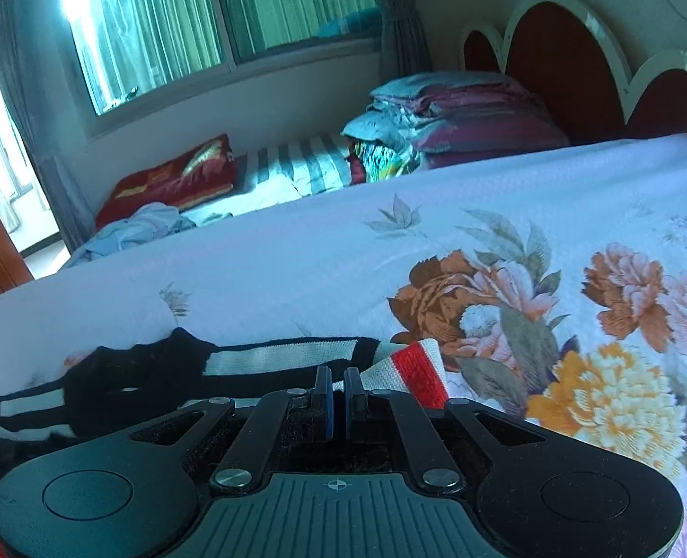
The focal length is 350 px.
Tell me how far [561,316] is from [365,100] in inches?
64.70

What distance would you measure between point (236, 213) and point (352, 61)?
1.006 meters

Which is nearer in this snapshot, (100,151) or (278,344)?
(278,344)

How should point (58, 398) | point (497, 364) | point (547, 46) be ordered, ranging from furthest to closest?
point (547, 46) → point (58, 398) → point (497, 364)

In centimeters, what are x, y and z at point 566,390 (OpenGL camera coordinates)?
(13.8, -6.7, -17.8)

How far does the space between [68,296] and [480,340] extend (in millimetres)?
479

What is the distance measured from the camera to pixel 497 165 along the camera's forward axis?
15.77 inches

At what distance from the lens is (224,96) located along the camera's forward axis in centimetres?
145.5

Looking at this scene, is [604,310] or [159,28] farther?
[159,28]

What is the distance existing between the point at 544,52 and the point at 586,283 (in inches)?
46.01

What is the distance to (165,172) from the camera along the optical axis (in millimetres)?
1398

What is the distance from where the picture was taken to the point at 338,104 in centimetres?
157.7

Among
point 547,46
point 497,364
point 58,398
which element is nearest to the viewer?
point 497,364

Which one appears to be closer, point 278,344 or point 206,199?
point 278,344

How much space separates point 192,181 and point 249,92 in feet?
1.980

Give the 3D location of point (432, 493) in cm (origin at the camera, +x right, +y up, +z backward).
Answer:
(1.6, -3.8, -5.2)

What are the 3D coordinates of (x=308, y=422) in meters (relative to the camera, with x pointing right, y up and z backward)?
(-0.010, -0.040, -0.092)

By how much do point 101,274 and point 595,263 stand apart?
552mm

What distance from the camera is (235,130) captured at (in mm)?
1548

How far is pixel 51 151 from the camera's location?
1246mm

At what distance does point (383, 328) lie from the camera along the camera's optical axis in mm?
247

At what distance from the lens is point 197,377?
233mm

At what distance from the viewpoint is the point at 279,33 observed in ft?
5.133
